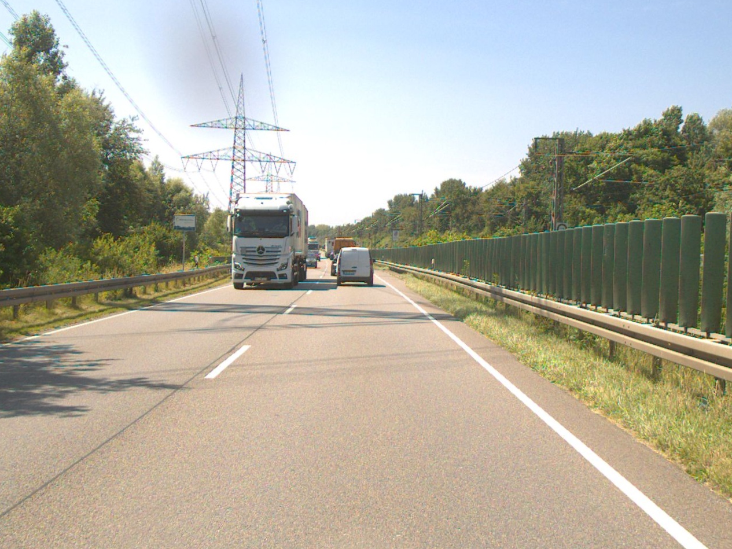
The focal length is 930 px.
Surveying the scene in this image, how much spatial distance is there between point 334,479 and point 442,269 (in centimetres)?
3459

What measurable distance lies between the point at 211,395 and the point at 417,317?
42.9 feet

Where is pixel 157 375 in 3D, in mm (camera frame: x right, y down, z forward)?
(-2566, 1185, 11570)

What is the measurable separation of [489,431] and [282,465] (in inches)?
87.9

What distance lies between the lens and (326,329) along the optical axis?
1884 cm

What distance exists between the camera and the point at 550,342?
1531cm

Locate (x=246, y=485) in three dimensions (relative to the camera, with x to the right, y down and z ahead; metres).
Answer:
(-0.79, 1.33, 6.25)

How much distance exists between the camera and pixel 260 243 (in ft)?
131

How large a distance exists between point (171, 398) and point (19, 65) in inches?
1485

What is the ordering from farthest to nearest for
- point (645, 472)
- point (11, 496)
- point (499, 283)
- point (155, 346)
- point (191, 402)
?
point (499, 283), point (155, 346), point (191, 402), point (645, 472), point (11, 496)

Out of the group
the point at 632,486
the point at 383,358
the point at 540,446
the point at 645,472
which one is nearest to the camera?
the point at 632,486

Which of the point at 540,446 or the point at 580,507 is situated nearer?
the point at 580,507

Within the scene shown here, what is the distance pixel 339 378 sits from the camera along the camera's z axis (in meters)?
11.6

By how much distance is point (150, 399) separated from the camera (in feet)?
32.5

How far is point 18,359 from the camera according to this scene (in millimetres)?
13480

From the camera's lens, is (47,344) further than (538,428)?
Yes

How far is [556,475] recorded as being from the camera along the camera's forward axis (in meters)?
6.59

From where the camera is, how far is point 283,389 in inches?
413

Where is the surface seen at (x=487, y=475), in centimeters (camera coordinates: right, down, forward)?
(86, 135, 663)

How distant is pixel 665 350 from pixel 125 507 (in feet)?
21.2

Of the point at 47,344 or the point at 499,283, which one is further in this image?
the point at 499,283

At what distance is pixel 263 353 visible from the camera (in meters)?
14.3

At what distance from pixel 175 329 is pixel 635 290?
984 centimetres
